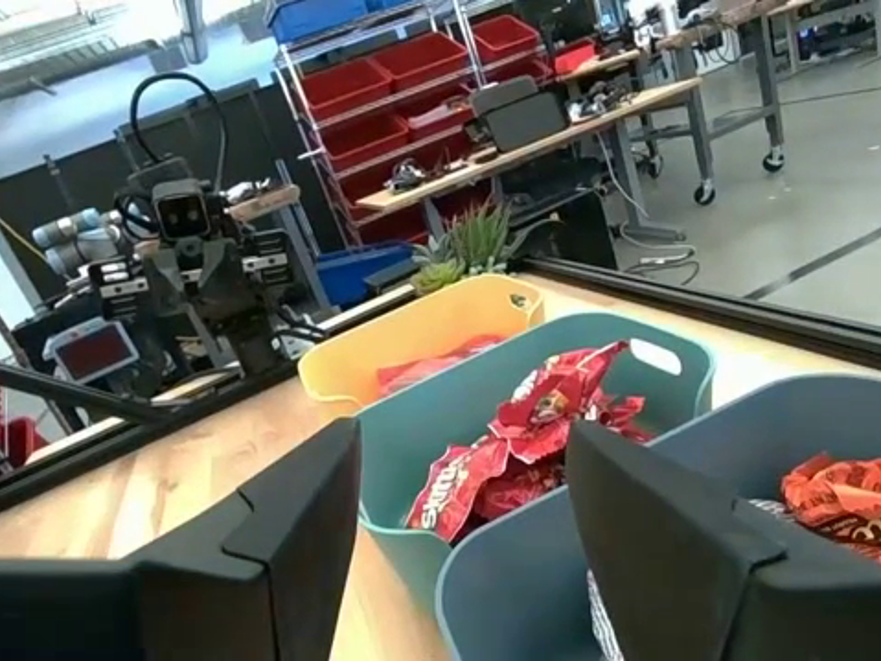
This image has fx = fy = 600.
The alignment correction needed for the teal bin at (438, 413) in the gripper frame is 0.8 cm right and 13.6 cm down.
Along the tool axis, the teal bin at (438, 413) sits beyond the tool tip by 26.7 cm.
